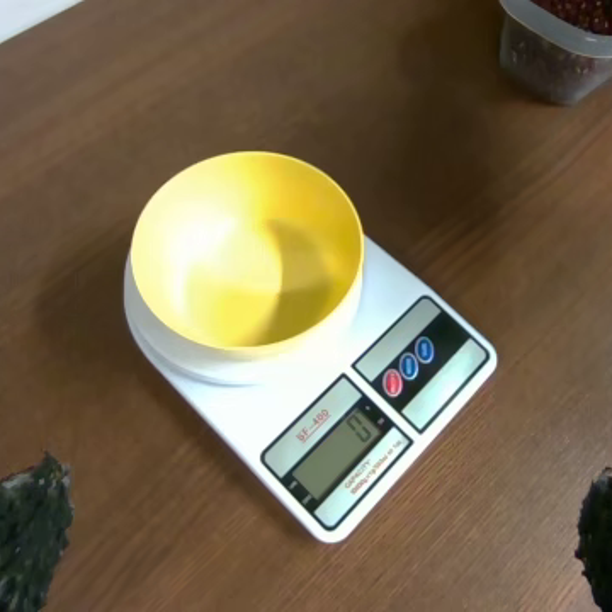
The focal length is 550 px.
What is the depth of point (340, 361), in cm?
32.4
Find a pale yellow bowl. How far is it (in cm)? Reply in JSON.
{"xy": [249, 237], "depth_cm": 33.5}
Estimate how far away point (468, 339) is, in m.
0.338
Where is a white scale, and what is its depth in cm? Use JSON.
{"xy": [327, 427], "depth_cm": 30.9}
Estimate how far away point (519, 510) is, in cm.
31.1
